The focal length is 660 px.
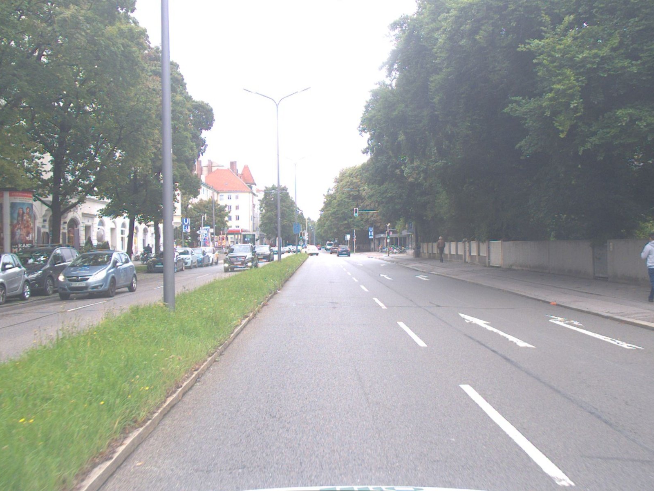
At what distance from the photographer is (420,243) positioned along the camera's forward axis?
6971cm

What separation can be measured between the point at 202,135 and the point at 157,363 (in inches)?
1911

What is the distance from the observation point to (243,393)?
6.91 m

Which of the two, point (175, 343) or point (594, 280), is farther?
point (594, 280)

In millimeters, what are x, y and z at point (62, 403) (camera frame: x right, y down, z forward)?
(-2048, 1165, 5157)

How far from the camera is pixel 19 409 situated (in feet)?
15.9

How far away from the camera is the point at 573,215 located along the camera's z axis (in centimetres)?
3118

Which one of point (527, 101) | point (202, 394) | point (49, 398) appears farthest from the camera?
point (527, 101)

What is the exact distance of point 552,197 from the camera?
23.8 m

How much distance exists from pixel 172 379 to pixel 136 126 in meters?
27.2

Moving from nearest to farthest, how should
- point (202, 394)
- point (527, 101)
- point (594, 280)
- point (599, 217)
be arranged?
point (202, 394), point (527, 101), point (594, 280), point (599, 217)

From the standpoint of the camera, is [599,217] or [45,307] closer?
[45,307]

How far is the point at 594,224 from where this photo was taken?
28380 mm

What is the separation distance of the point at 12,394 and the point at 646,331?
1108 centimetres

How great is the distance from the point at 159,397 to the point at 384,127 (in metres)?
23.1

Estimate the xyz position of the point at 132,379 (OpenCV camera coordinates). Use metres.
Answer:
(-1.66, 1.09, 5.67)

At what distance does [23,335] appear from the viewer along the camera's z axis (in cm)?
1244

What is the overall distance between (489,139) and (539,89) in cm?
667

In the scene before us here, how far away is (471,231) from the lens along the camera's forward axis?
48.6m

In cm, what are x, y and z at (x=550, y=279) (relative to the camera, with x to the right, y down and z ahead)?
(873, 128, 2565)

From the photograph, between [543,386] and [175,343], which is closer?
[543,386]

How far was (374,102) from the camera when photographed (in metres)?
31.4

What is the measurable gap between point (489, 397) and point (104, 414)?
12.6 feet
